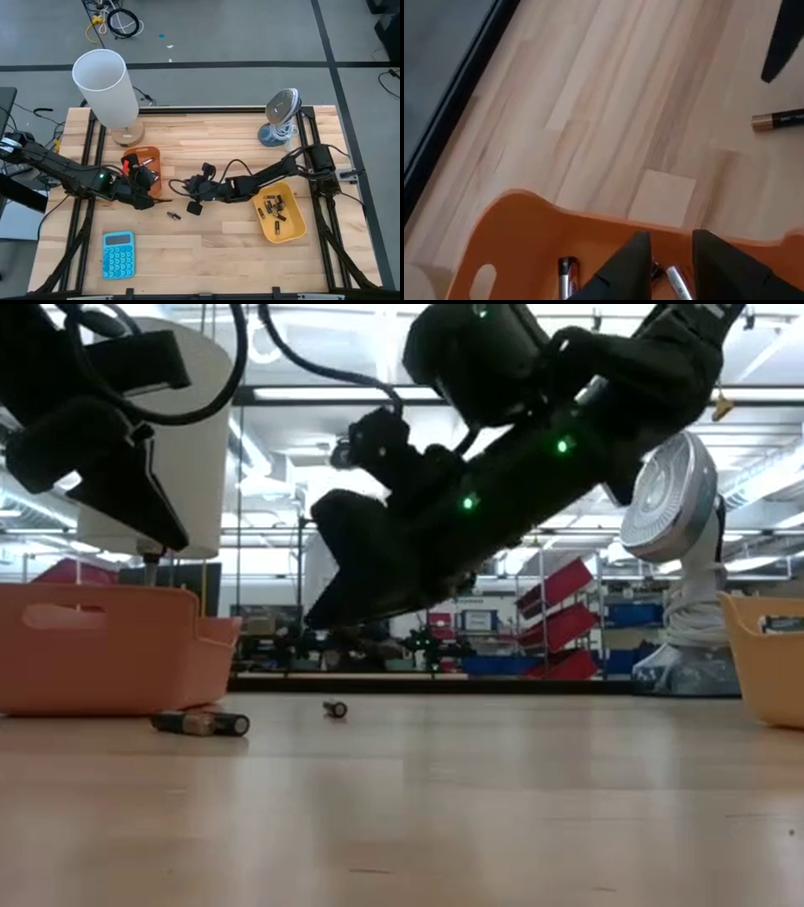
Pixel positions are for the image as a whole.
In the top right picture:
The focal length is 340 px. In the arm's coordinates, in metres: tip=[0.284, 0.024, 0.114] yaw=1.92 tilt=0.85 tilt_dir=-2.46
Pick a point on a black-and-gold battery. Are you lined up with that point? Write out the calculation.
Black-and-gold battery: pixel (786, 119)
Spot straight below the gripper: (720, 295)
Offset right in the image ≈ 0.057 m
Offset up in the image ≈ 0.107 m
Image right, in the arm's axes = (cos(yaw), sin(yaw)) = (cos(1.92), sin(1.92)) = (-0.342, 0.940)
Image up, in the arm's axes = (-sin(yaw), cos(yaw)) = (-0.940, -0.342)
Move = offset right × image right + offset up × image up = 0.057 × (-0.342, 0.940) + 0.107 × (-0.940, -0.342) = (-0.120, 0.017) m
New position = tip + move = (0.284, 0.024) + (-0.120, 0.017) = (0.164, 0.041) m
Length of the move = √((-0.120)² + 0.017²) = 0.121 m
Lined up (within 0.02 m)? 0.121 ≥ 0.02, so no
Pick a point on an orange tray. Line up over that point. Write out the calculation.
Orange tray: pixel (516, 222)
Spot straight below the gripper: (720, 295)
Offset right in the image ≈ -0.113 m
Offset up in the image ≈ 0.043 m
Image right, in the arm's axes = (cos(yaw), sin(yaw)) = (cos(1.92), sin(1.92)) = (-0.342, 0.940)
Image up, in the arm's axes = (-sin(yaw), cos(yaw)) = (-0.940, -0.342)
Move = offset right × image right + offset up × image up = -0.113 × (-0.342, 0.940) + 0.043 × (-0.940, -0.342) = (-0.002, -0.121) m
New position = tip + move = (0.284, 0.024) + (-0.002, -0.121) = (0.282, -0.097) m
Length of the move = √((-0.002)² + (-0.121)²) = 0.121 m
Lined up before the move (within 0.02 m)? 0.121 ≥ 0.02, so no
